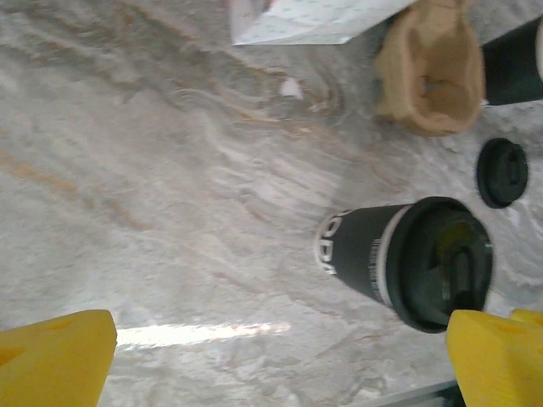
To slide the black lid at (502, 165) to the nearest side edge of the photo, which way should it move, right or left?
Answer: right
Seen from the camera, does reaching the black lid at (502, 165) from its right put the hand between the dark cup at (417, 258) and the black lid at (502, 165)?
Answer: no
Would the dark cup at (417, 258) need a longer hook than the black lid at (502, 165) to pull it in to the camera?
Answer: no
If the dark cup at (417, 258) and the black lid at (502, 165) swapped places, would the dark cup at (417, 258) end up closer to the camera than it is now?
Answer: no
